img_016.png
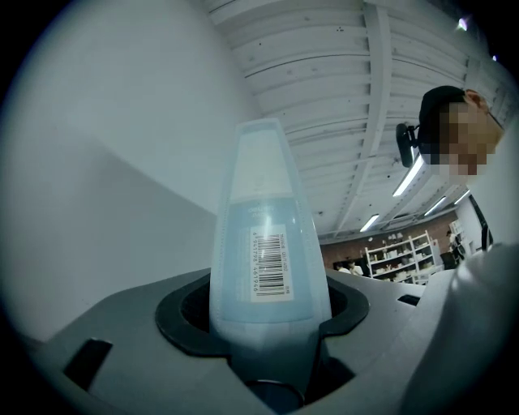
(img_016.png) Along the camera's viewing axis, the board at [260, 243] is 80 millimetres out.
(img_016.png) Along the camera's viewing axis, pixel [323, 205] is 2689 millimetres out.
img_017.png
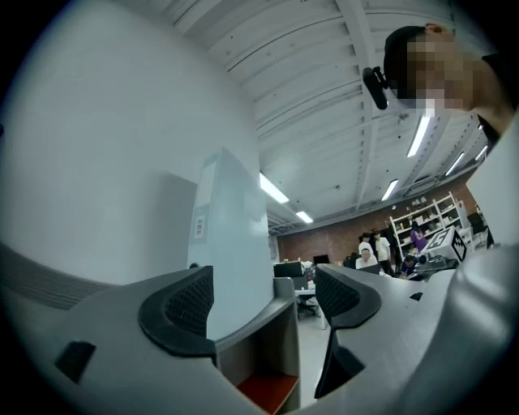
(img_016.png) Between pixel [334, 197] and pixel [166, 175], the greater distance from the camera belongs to pixel [334, 197].
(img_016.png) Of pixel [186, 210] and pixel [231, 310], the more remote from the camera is pixel [186, 210].
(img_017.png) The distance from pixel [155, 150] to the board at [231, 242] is 268 millimetres.
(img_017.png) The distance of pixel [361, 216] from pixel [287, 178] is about 3643 millimetres.
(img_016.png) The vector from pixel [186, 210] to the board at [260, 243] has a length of 190 millimetres.
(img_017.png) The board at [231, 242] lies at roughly 190 millimetres from the camera.
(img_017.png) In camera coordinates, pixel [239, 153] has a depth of 526 millimetres.
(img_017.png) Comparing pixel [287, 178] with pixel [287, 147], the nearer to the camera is pixel [287, 147].
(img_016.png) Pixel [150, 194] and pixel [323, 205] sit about 3023 millimetres from each other.
